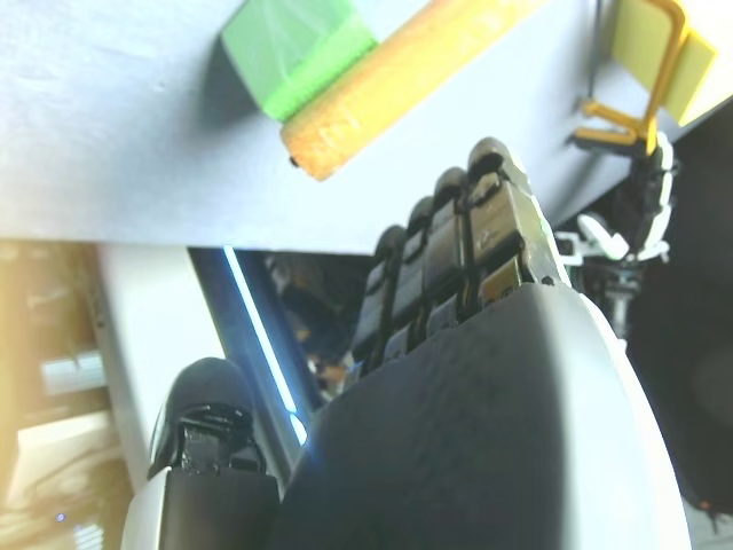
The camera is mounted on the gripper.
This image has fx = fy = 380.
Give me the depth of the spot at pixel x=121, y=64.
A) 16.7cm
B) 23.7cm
A) 16.7cm
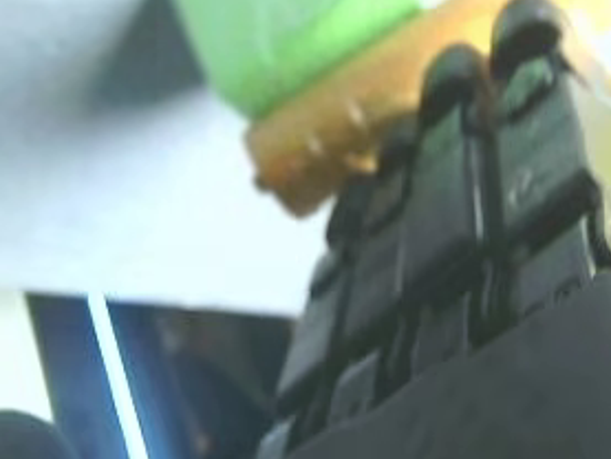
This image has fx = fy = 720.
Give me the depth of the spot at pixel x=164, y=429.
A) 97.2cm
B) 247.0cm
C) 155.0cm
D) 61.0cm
D) 61.0cm
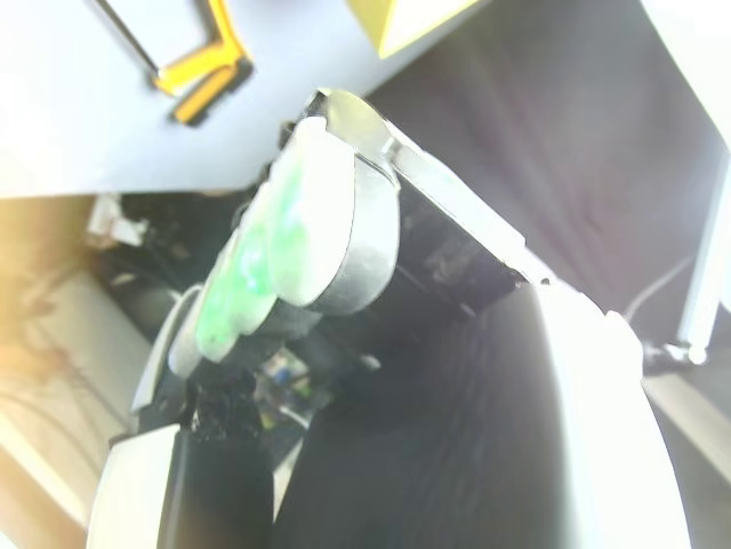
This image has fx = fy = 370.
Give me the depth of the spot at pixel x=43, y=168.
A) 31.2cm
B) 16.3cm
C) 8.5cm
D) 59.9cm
A) 31.2cm
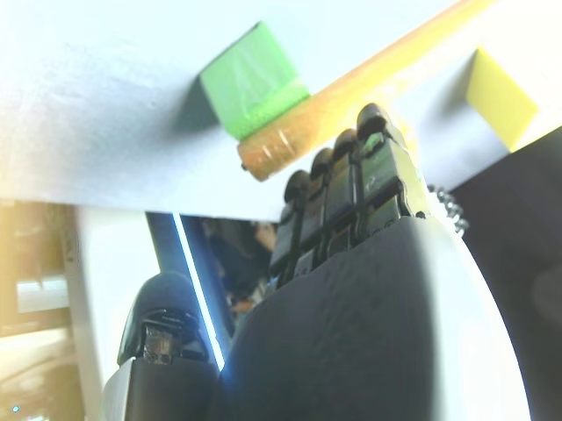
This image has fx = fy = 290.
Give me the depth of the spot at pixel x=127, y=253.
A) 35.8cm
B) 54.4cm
B) 54.4cm
